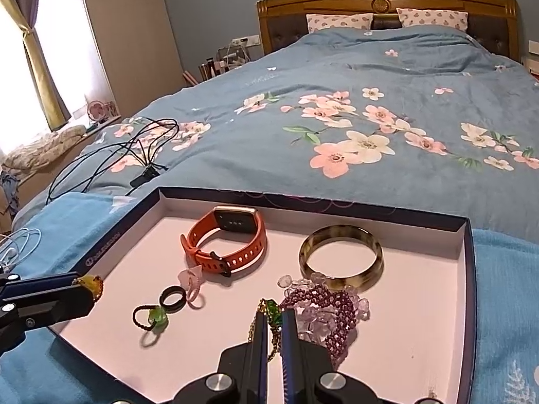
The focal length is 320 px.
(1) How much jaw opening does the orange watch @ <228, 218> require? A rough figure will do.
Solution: About 65 mm, judging by the image.
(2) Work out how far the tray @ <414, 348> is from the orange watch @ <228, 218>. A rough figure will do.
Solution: ~182 mm
